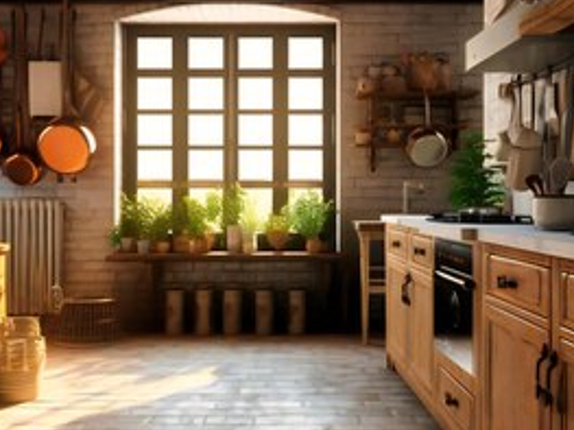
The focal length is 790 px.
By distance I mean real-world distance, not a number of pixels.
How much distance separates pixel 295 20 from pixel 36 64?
88.0 inches

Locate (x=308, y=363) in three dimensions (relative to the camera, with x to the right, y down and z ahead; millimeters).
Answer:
(147, 992, 5302)

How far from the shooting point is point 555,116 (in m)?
3.83

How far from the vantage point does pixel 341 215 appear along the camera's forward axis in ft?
22.2

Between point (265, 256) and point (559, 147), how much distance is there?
3.22 meters

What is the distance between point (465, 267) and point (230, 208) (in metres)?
3.89

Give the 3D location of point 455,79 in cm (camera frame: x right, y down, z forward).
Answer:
(142, -114, 671)

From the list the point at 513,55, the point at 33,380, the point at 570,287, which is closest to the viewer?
the point at 570,287

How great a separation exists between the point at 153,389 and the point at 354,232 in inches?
109

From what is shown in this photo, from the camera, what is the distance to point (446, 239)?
3341 mm

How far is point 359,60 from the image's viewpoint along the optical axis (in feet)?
22.1

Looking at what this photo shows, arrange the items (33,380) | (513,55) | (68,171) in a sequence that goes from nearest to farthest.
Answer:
1. (513,55)
2. (33,380)
3. (68,171)

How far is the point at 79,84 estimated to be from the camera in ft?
21.9

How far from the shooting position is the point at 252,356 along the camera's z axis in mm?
5557

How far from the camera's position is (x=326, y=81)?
7.05 metres

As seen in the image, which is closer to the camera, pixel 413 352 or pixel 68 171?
pixel 413 352

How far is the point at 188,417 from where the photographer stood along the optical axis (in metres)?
3.89

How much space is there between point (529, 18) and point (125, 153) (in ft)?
16.3

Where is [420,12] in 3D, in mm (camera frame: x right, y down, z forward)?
(1128, -1718, 6723)

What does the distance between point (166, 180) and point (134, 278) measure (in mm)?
928

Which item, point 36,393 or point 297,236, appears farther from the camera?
point 297,236

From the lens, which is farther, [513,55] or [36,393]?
[36,393]

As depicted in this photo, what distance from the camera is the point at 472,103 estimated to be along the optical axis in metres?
6.67
